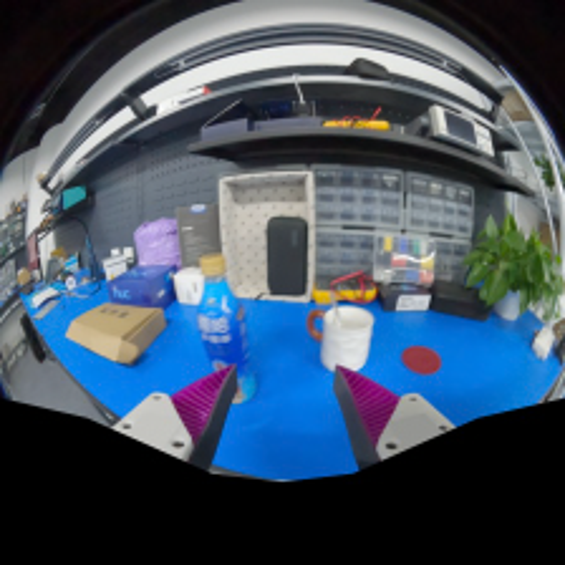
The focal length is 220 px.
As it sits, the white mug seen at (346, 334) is 9.4 cm tall.
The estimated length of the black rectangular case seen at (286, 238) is 20.6 cm.
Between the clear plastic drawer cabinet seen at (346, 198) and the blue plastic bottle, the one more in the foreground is the blue plastic bottle.
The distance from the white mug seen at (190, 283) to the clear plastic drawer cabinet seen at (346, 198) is 51.1 cm.
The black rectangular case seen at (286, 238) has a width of 10.0 cm.
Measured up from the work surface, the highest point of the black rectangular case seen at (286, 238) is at 22.1 cm.
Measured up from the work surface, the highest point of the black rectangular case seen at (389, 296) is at 5.1 cm.
